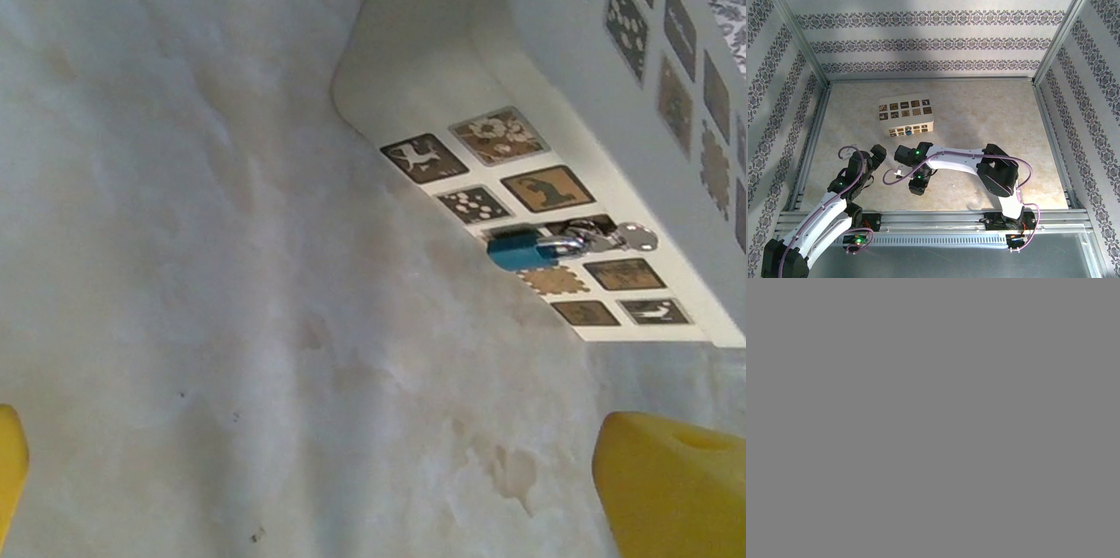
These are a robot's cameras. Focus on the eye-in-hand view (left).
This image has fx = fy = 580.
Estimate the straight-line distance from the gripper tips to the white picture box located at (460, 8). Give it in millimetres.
154 millimetres.

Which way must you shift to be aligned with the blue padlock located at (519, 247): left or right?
Right.

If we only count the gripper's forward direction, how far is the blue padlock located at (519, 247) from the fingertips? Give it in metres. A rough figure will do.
0.16 metres.

